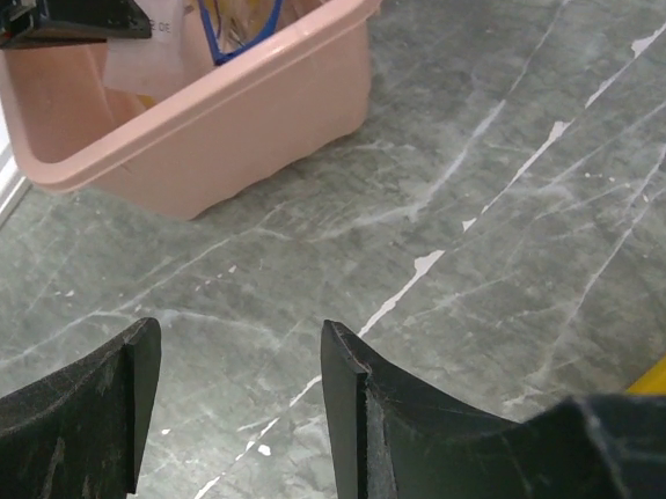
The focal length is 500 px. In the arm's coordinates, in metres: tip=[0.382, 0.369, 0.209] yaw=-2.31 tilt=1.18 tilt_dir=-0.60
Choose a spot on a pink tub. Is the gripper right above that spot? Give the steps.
Pink tub: pixel (176, 155)
Where the gripper would land: (345, 379)
Error right in the picture ≈ -0.073 m
Error up in the picture ≈ 0.117 m
Picture right, in the arm's axes = (cos(yaw), sin(yaw)) = (cos(-2.31), sin(-2.31)) = (-0.674, -0.739)
Picture up, in the arm's axes = (-sin(yaw), cos(yaw)) = (0.739, -0.674)
Move = error right × picture right + error up × picture up = -0.073 × (-0.674, -0.739) + 0.117 × (0.739, -0.674) = (0.136, -0.025) m
Target = tip + move = (0.382, 0.369) + (0.136, -0.025) = (0.518, 0.344) m
Distance to move = √(0.136² + (-0.025)²) = 0.138 m
Lined up (within 0.02 m)? 0.138 ≥ 0.02, so no
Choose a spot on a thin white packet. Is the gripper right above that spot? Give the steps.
Thin white packet: pixel (146, 64)
Where the gripper would land: (345, 379)
Error right in the picture ≈ -0.106 m
Error up in the picture ≈ 0.198 m
Picture right, in the arm's axes = (cos(yaw), sin(yaw)) = (cos(-2.31), sin(-2.31)) = (-0.674, -0.739)
Picture up, in the arm's axes = (-sin(yaw), cos(yaw)) = (0.739, -0.674)
Move = error right × picture right + error up × picture up = -0.106 × (-0.674, -0.739) + 0.198 × (0.739, -0.674) = (0.218, -0.055) m
Target = tip + move = (0.382, 0.369) + (0.218, -0.055) = (0.600, 0.314) m
Distance to move = √(0.218² + (-0.055)²) = 0.225 m
Lined up (within 0.02 m)? 0.225 ≥ 0.02, so no
